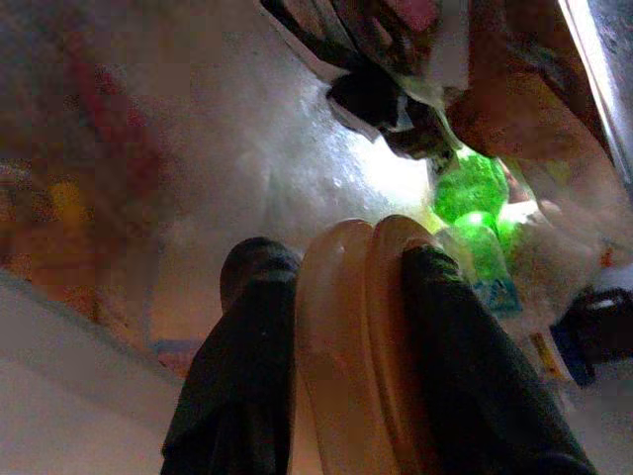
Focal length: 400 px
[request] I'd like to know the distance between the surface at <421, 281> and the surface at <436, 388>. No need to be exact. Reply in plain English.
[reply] Just about 19 millimetres.
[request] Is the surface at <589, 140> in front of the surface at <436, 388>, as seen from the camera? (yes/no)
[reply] no
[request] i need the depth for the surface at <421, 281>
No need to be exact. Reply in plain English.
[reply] 74 millimetres or so.
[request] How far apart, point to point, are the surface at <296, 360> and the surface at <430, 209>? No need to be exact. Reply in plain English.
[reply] Around 311 millimetres, point to point.
